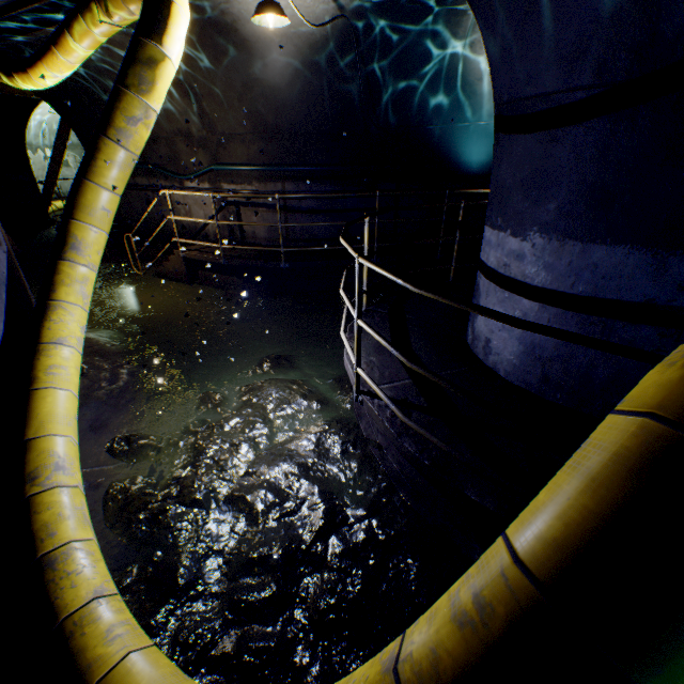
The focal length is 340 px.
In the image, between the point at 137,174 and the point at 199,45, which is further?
the point at 137,174

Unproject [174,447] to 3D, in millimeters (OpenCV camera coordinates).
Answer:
(-1765, 1111, 3609)

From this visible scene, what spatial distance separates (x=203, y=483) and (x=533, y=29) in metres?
4.24

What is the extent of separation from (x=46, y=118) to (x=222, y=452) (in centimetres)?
1999

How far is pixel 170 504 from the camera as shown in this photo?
115 inches

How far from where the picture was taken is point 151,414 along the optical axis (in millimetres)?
4086

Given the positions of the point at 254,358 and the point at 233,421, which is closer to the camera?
the point at 233,421

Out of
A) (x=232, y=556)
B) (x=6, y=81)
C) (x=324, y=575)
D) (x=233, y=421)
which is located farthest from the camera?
(x=6, y=81)

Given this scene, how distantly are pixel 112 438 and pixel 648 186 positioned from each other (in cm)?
496

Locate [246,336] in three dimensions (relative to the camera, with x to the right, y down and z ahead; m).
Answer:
(-1.73, -0.11, 6.18)

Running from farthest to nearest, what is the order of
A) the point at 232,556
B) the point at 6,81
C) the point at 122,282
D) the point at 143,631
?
the point at 122,282 → the point at 6,81 → the point at 232,556 → the point at 143,631

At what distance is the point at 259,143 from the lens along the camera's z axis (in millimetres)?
7020

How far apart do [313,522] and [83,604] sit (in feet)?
4.82

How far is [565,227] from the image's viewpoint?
2459 mm

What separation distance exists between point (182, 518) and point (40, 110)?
65.1 feet

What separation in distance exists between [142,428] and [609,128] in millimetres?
4837

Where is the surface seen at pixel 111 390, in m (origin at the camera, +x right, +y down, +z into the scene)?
(-2.87, 0.61, 4.26)

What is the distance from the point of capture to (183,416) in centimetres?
411

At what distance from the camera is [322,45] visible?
559 cm

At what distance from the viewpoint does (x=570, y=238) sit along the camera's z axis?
2.46m

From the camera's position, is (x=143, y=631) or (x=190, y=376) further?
(x=190, y=376)

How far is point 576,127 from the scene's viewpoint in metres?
2.20

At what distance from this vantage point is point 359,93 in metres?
6.45
